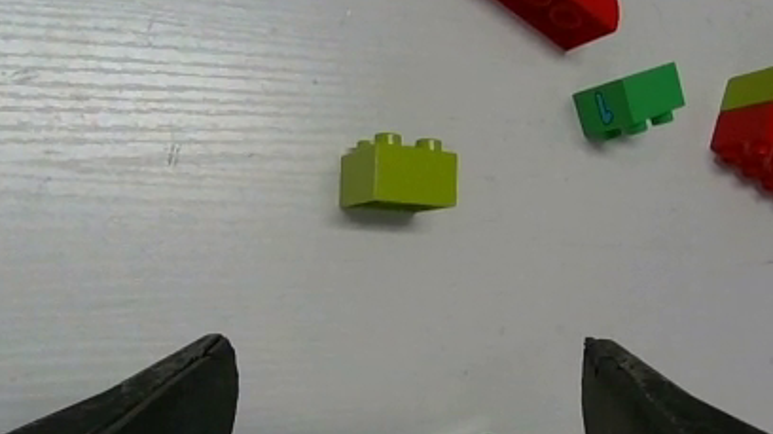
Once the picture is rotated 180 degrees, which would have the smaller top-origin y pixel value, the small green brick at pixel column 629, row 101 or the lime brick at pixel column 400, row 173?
the lime brick
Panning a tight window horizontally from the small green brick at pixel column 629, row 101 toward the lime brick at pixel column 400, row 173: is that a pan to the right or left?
left
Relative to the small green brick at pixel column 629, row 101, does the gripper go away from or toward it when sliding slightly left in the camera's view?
away from
